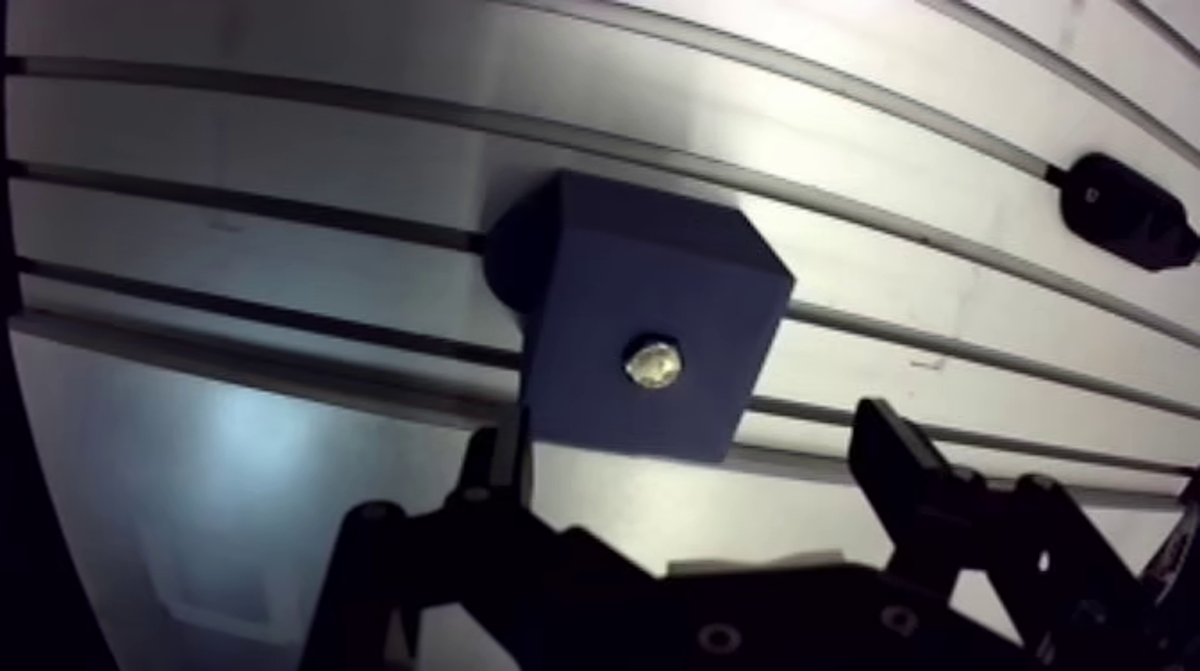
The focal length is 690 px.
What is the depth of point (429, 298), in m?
0.28
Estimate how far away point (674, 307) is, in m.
0.21
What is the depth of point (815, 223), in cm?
27.0
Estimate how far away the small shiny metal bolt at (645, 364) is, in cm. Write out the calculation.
Actual span ≈ 1.8 cm
Edge pixels: (625, 364), (681, 364)
Span in pixels = 681 - 625 = 56 px
Distance = focal length × actual span / span in pixels = 690 × 1.8 / 56 = 22.2 cm
